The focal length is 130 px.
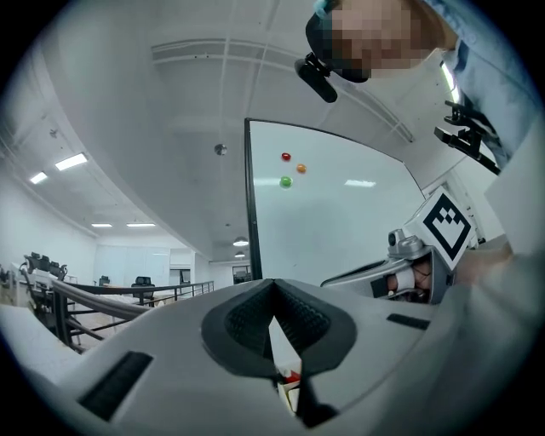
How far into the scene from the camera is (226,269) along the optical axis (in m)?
4.873

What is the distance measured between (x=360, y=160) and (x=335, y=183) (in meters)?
0.274

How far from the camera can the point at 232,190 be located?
3421 mm

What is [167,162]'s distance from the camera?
5.898 ft

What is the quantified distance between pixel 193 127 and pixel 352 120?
3.113m

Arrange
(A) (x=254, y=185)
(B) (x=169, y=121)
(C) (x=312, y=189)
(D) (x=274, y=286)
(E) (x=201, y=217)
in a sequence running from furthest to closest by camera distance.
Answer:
(E) (x=201, y=217), (B) (x=169, y=121), (C) (x=312, y=189), (A) (x=254, y=185), (D) (x=274, y=286)

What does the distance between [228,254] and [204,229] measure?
1.447 metres

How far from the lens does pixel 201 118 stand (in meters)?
1.714

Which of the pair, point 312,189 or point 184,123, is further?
point 184,123

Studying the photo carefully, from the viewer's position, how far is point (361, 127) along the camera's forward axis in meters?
2.166

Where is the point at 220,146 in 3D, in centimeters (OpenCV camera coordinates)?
(-77.8, -106.4, 165.7)

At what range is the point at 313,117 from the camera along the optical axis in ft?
6.667

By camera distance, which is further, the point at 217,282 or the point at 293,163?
the point at 217,282

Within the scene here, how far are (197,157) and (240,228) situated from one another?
3043 millimetres

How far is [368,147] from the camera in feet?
1.931

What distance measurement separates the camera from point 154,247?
12.197ft

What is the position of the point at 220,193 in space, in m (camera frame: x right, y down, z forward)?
(-1.482, -0.703, 3.454)

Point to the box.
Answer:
[288, 385]
